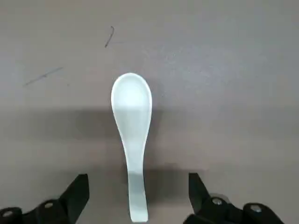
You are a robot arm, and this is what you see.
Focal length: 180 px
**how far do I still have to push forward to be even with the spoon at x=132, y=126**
That'd be 0.5 in.

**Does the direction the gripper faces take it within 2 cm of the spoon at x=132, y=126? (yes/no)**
no

